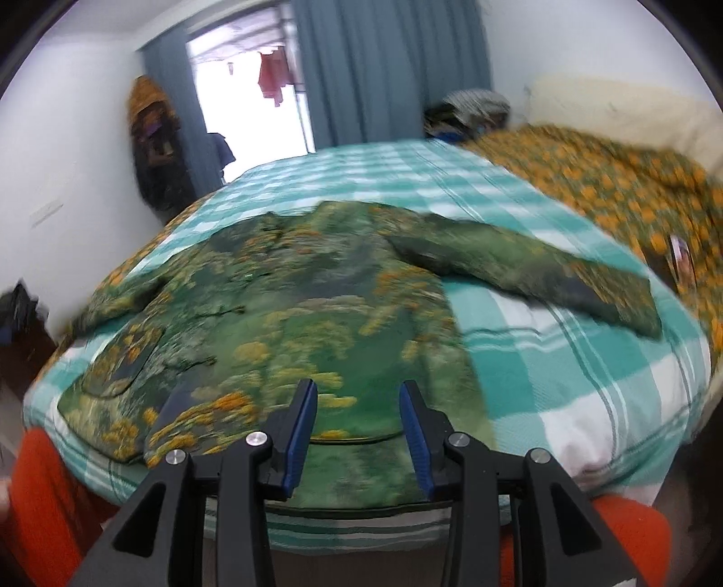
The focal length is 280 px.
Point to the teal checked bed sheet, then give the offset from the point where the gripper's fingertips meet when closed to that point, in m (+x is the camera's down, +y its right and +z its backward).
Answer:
(564, 384), offset (0.036, 0.208, -0.082)

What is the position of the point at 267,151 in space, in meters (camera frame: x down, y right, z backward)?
(-1.975, -1.079, -2.881)

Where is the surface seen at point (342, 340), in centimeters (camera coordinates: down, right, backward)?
(2.9, -1.2, -27.1)

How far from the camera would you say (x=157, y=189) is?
1.853m

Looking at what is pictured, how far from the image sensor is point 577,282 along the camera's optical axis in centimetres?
27.4

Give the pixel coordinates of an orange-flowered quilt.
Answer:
[609,180]

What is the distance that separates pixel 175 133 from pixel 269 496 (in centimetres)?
285.3

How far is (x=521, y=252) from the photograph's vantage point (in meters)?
0.331

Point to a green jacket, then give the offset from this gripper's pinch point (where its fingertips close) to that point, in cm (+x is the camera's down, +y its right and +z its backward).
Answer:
(316, 316), offset (-3.1, -4.4, -17.5)

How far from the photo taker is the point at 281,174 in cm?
123.9

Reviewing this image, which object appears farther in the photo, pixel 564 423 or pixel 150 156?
pixel 150 156

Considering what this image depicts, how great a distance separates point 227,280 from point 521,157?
3.893ft

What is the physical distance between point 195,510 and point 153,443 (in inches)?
7.56

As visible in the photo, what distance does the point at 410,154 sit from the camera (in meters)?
1.238

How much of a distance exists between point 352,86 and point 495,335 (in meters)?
2.605

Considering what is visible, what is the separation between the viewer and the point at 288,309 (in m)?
0.327

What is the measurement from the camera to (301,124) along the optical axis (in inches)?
92.19

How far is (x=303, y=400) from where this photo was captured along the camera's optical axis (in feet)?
0.316

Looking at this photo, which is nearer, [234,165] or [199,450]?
[199,450]

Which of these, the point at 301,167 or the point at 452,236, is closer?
the point at 452,236
